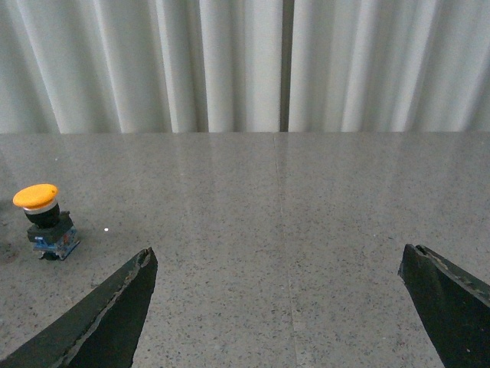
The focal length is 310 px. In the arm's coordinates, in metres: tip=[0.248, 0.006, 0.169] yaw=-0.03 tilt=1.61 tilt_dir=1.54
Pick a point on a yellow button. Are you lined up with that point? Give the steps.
Yellow button: pixel (43, 222)
Spot straight below the gripper: below the image
Gap right in the image ≈ -0.216 m
Gap up in the image ≈ 0.176 m
Image right, in the arm's axes = (cos(yaw), sin(yaw)) = (cos(-0.03), sin(-0.03)) = (1.000, -0.030)
Image up, in the arm's axes = (-sin(yaw), cos(yaw)) = (0.030, 1.000)
Move = gap right × image right + gap up × image up = -0.216 × (1.000, -0.030) + 0.176 × (0.030, 1.000) = (-0.211, 0.182) m
New position = tip + move = (0.248, 0.006) + (-0.211, 0.182) = (0.037, 0.188) m
Distance to move = √((-0.211)² + 0.182²) = 0.279 m
Lined up (within 0.02 m)? 0.279 ≥ 0.02, so no
